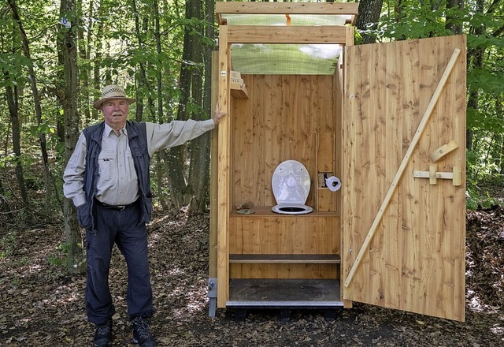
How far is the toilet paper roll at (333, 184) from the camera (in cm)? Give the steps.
Edge pixels: (333, 175), (333, 192)
Real span ≈ 15.3 cm
Span in pixels = 192 − 175 = 17 px
Focal length ≈ 480 px
Distance from the camera = focal length × real span / span in pixels = 480 × 15.3 / 17 = 432.0 cm
